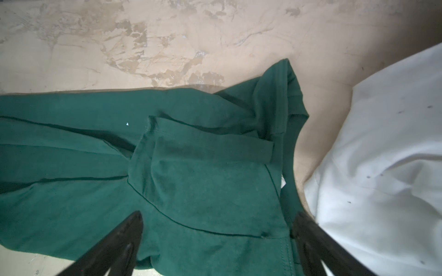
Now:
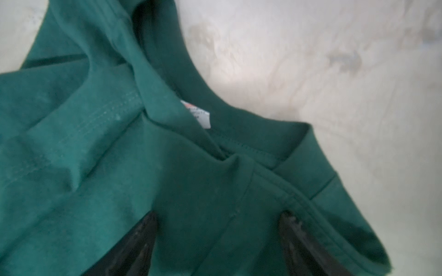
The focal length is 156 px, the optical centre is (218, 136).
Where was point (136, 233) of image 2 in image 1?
on the gripper
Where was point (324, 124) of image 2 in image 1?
[280, 35]
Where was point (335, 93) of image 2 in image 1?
[286, 23]
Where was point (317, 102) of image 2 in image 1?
[278, 27]
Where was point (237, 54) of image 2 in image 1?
[246, 9]
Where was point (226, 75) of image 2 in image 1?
[241, 17]
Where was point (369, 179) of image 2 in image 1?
[296, 55]
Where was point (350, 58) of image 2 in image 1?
[295, 10]
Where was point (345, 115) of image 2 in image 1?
[290, 32]
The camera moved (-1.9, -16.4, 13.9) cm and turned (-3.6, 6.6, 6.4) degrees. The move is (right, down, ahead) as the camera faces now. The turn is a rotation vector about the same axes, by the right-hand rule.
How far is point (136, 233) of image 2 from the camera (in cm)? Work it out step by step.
In image 1: it moves with the camera, so can't triangulate
Depth ≈ 7.6 cm
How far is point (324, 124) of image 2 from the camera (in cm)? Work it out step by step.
In image 1: (280, 35)
Lens distortion: small, but non-square pixels can throw off triangulation
Depth ≈ 10.4 cm
